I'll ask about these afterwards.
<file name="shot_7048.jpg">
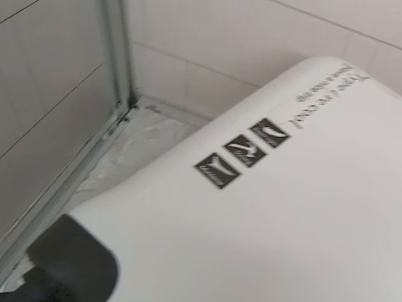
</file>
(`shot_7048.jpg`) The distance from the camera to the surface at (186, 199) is 26.4 centimetres.
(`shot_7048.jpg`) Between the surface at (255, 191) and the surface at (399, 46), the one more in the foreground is the surface at (255, 191).
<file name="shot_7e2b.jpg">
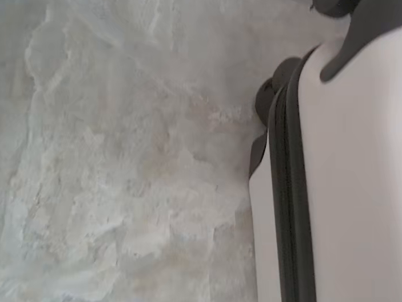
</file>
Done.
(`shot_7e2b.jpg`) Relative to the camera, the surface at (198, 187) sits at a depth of 33.1 centimetres.
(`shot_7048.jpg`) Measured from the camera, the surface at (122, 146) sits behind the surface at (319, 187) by 31.1 centimetres.
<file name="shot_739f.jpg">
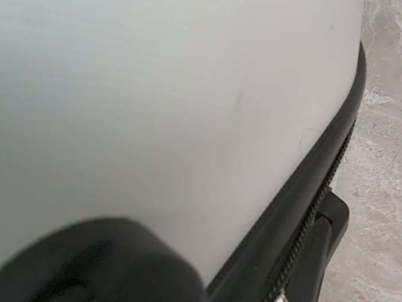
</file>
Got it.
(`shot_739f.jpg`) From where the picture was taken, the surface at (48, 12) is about 5.4 centimetres away.
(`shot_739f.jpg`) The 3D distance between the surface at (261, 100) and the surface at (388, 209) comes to 18.3 centimetres.
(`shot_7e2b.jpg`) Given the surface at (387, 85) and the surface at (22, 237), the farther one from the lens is the surface at (22, 237).
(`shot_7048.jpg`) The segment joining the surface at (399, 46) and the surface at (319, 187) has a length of 27.8 centimetres.
